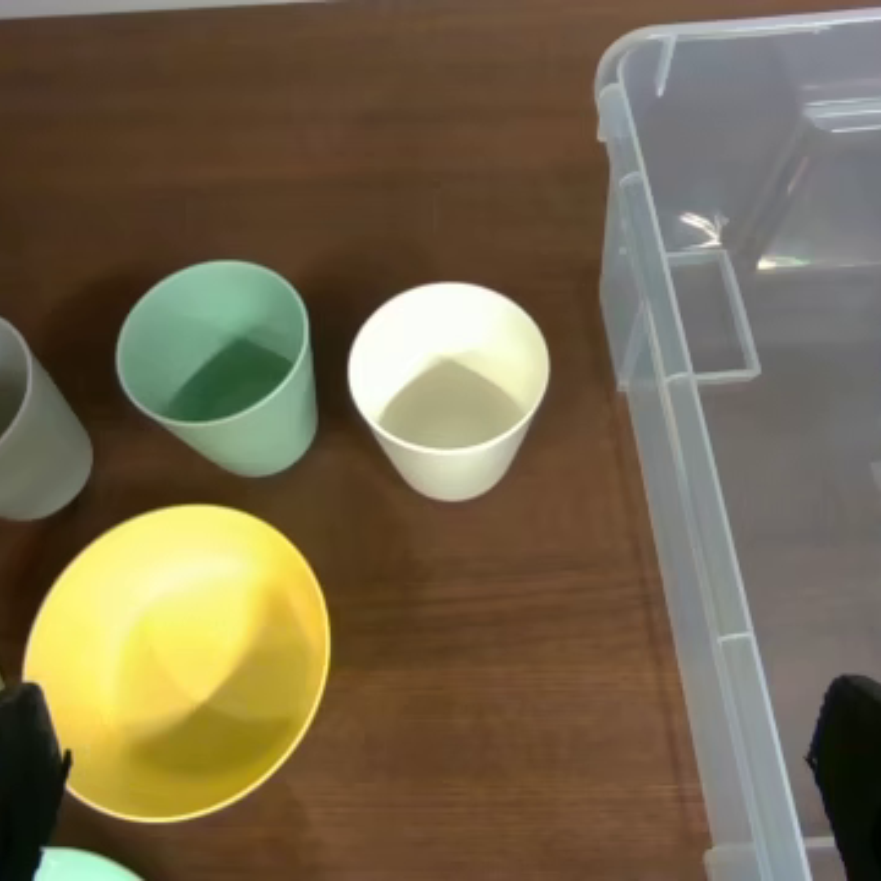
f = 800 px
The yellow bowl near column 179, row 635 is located 29 centimetres from the end effector's fingertips.
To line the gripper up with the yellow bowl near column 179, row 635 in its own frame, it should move 12 centimetres to the left and 16 centimetres down.
